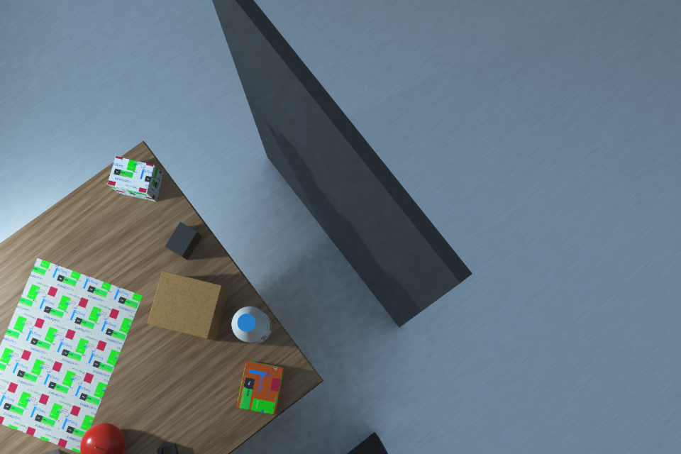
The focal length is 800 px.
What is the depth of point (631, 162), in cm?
218.3
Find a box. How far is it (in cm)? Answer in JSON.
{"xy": [135, 179], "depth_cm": 142.3}
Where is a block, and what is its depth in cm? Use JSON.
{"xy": [184, 240], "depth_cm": 142.7}
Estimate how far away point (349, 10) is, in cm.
226.3
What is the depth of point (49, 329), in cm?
145.2
